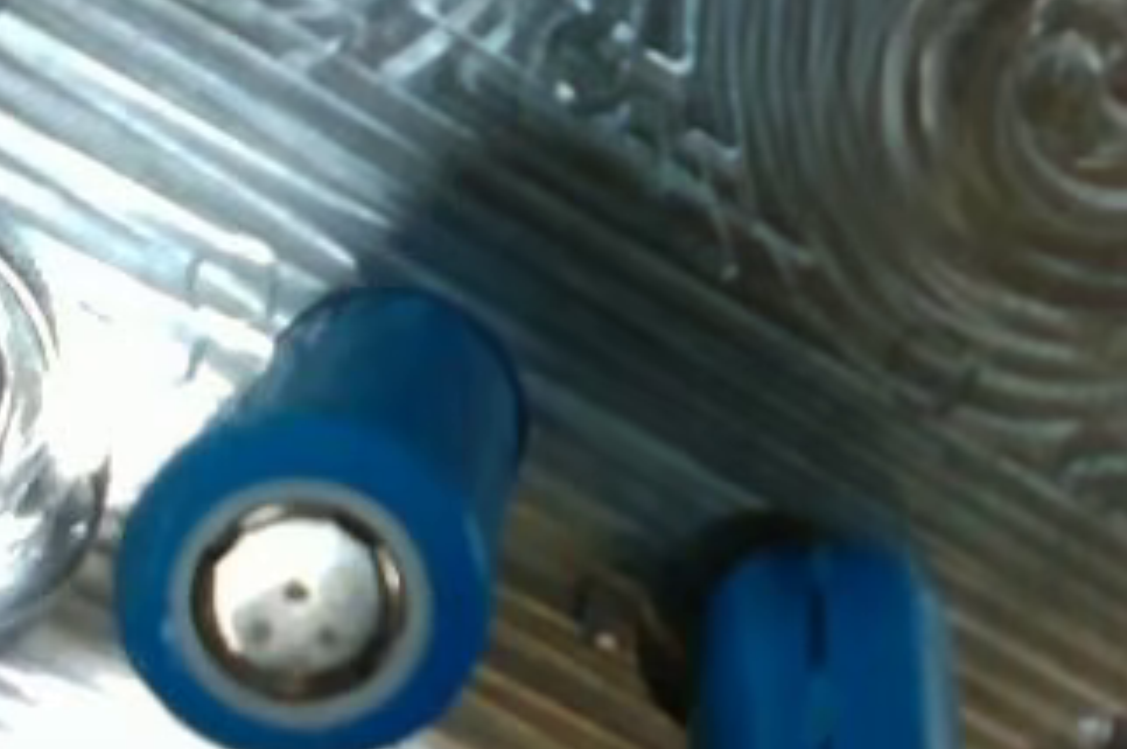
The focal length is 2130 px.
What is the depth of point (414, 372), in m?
0.123
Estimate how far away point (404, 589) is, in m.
0.106
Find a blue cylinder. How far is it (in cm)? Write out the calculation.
Location: (309, 558)
Edge pixels: (220, 422), (478, 653)
Apparent span = sqrt((478 - 220)^2 + (653 - 422)^2) = 346 px
Physical span: about 1.7 cm
Distance from the camera = focal length * physical span / apparent span = 2130 * 1.7 / 346 = 10.5 cm
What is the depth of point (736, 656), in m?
0.131
